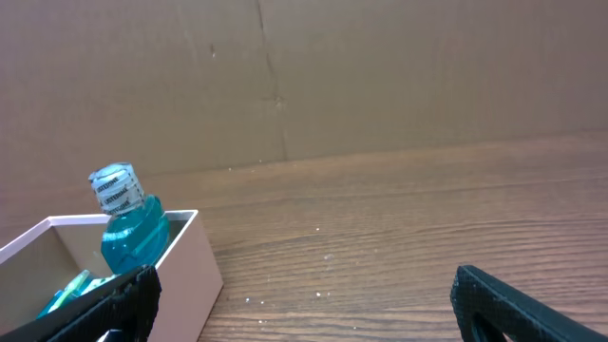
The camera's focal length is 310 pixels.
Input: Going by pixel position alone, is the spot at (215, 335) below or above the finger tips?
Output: below
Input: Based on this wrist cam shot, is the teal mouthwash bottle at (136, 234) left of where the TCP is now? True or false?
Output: true
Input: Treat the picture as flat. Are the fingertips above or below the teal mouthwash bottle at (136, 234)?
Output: below
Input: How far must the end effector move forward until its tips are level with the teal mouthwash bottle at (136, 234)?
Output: 127 millimetres
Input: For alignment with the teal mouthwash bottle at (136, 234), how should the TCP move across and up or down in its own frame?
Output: left: 132 millimetres, down: 76 millimetres
